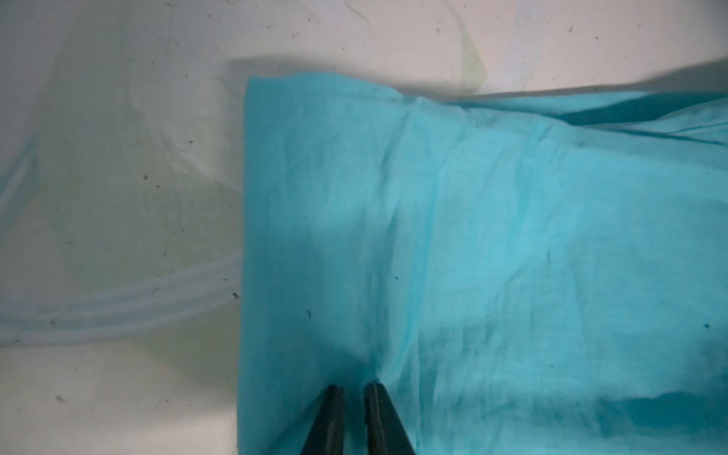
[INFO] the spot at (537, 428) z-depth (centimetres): 10.4
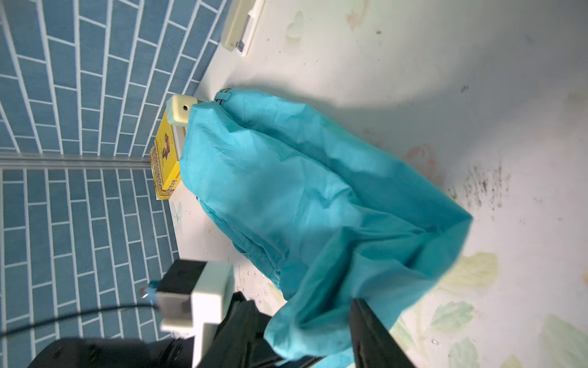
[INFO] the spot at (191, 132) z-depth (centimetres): 35.4
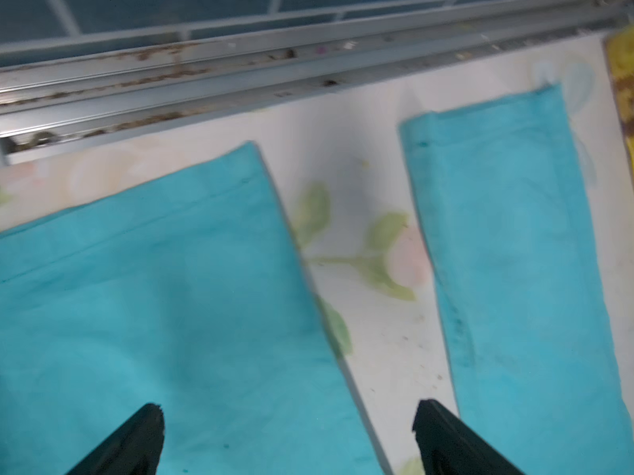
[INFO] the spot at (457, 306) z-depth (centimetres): 20.3
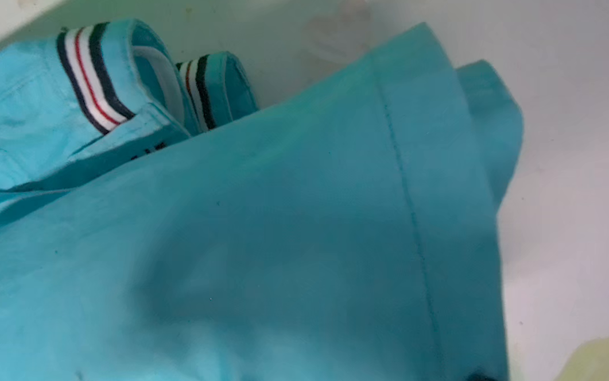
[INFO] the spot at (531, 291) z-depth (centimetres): 20.1
